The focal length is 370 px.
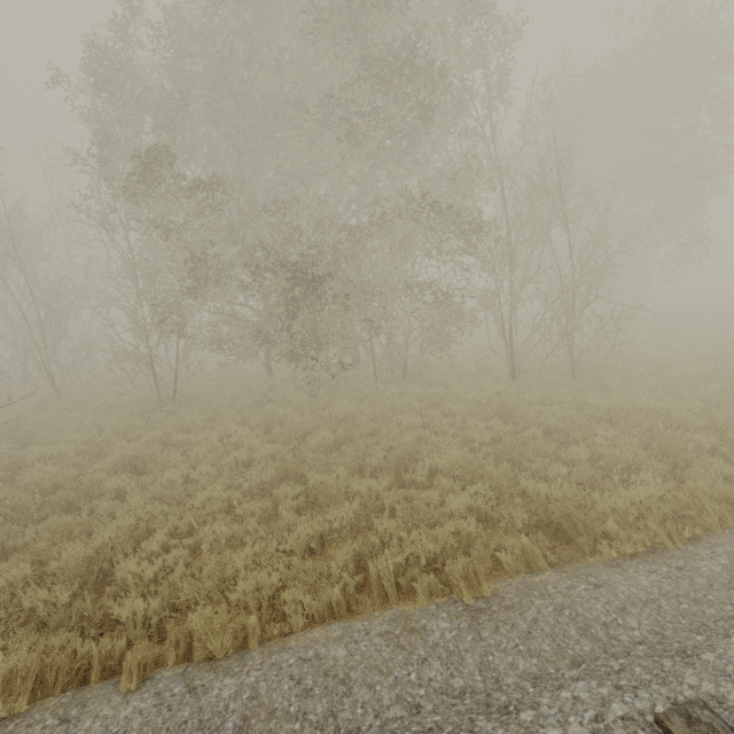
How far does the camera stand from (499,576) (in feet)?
15.0

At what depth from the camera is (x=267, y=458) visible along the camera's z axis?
8383 mm

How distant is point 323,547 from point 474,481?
290cm

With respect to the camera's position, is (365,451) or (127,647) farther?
(365,451)

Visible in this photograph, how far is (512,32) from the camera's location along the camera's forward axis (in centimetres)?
1084

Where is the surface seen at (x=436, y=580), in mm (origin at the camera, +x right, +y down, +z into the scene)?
(812, 2504, 4297)

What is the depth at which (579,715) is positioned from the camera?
258 cm

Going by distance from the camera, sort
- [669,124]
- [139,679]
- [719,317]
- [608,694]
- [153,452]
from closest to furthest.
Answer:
1. [608,694]
2. [139,679]
3. [153,452]
4. [669,124]
5. [719,317]

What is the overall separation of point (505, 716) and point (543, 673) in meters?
0.58

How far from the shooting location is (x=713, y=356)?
12.7 m

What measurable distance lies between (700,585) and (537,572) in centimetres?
152

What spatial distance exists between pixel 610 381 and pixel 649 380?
1.05m

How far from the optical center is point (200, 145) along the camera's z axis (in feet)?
41.2

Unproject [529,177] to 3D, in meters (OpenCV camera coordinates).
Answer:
(5.26, -6.15, 11.89)

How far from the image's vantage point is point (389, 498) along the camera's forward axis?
6137 mm

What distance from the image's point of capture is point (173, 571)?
5.27 m

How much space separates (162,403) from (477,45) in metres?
14.9

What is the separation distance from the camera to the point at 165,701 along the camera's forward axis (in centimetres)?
311

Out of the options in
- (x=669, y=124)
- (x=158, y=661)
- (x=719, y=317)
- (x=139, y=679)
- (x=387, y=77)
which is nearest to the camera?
(x=139, y=679)

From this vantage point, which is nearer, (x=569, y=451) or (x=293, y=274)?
(x=569, y=451)

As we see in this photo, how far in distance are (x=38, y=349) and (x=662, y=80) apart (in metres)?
32.4

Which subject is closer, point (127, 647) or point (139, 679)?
point (139, 679)

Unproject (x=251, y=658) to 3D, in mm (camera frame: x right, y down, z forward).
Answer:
(-1091, 2763, 3475)
